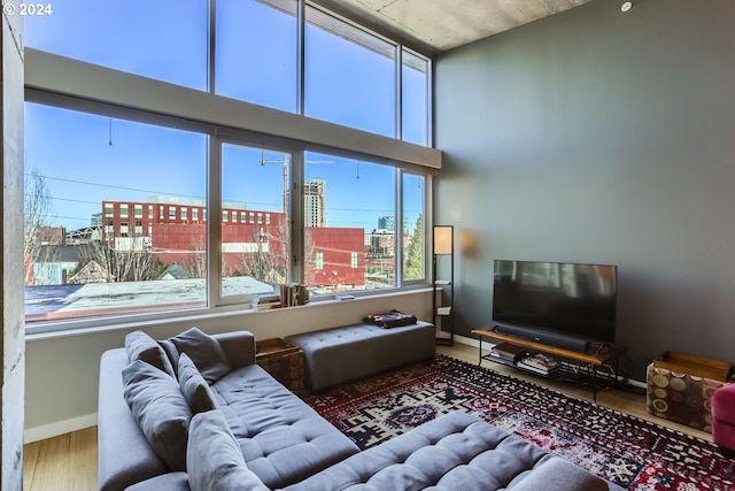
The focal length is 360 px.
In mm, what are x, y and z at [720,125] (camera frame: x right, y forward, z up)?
(2895, 2969, 979)

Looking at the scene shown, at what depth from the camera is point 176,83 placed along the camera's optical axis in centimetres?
310

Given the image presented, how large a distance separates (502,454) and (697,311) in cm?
262

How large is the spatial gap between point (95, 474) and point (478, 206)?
4.34 m

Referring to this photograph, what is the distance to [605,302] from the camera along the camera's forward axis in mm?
3203

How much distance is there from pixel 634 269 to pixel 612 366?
949 mm

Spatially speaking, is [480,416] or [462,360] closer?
[480,416]

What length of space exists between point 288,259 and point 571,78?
3.55 meters

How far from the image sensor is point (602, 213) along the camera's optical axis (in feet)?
11.8

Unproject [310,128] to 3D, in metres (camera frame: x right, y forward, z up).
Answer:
(-0.61, 3.87, 1.25)

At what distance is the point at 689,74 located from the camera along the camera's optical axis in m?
3.11

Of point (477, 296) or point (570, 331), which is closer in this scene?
point (570, 331)

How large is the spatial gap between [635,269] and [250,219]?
3.72 meters

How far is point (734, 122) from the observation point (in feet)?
9.54

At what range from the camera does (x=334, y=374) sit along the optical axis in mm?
3213

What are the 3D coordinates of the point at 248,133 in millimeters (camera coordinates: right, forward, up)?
(-1156, 3521, 1083)

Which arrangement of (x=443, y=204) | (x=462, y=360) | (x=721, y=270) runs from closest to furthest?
(x=721, y=270) → (x=462, y=360) → (x=443, y=204)

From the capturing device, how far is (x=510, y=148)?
4.30m

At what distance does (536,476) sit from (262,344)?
2554mm

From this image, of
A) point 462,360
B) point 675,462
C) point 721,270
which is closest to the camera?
point 675,462

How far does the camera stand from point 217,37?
135 inches

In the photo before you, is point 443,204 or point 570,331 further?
point 443,204

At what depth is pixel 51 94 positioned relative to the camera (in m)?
2.61
